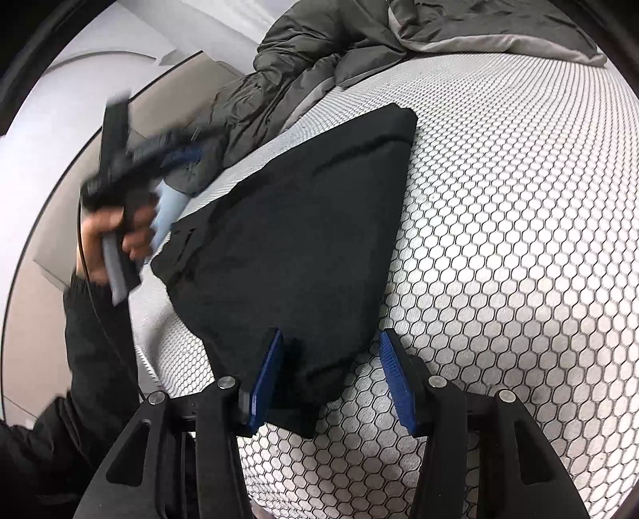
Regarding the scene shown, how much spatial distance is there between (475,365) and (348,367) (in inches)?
2.96

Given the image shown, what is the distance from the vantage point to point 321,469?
4.48 inches

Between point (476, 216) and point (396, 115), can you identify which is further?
point (396, 115)

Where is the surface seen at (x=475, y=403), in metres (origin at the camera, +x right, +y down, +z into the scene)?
(0.056, 0.050, 0.068)

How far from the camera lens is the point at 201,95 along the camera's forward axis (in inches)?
58.07

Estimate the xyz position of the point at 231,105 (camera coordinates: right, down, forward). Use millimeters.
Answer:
(-320, -556, 647)

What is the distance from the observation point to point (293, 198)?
249 millimetres

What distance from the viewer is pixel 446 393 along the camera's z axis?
0.072m

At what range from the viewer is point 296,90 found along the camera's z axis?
567 millimetres

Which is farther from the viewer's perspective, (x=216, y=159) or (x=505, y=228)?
(x=216, y=159)

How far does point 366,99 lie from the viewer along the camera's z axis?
0.401 meters

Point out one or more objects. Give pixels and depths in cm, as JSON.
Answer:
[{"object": "black pants", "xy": [303, 239], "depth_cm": 20.8}]

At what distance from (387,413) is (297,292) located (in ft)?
0.346

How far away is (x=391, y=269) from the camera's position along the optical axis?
17.3cm

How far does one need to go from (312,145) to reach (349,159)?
0.230 feet

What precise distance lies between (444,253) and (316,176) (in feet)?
0.506

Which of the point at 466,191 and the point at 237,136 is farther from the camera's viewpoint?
the point at 237,136

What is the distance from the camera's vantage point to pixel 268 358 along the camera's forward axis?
0.103 meters
